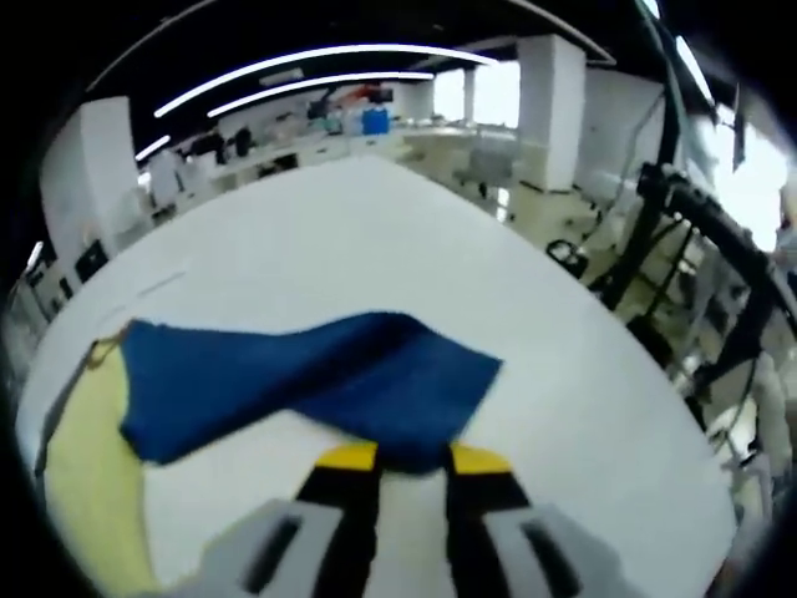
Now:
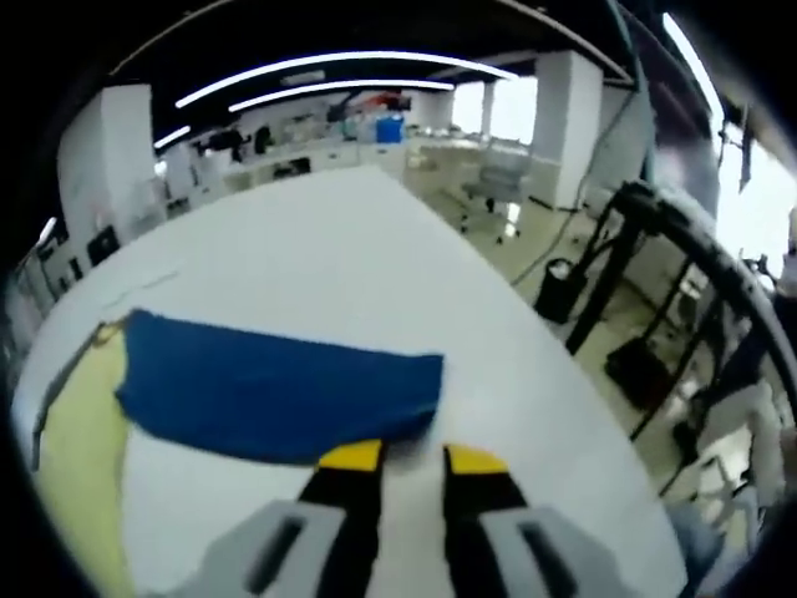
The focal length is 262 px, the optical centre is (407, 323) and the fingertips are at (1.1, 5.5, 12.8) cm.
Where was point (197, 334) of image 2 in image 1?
[204, 341]
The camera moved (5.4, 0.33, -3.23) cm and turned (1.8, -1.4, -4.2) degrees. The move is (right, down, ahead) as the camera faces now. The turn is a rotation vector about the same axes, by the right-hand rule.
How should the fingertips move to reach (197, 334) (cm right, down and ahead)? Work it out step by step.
In image 1: (204, 341)
Lens distortion: too large to triangulate
Estimated depth ≈ 20.8 cm
Right of the camera ≈ -21.9 cm
Down from the camera ≈ 1.1 cm
Offset = (right, down, depth) − fingertips = (-21.9, 1.1, 20.8) − (1.1, 5.5, 12.8) = (-23.0, -4.4, 8.0) cm
Between the fingers? no
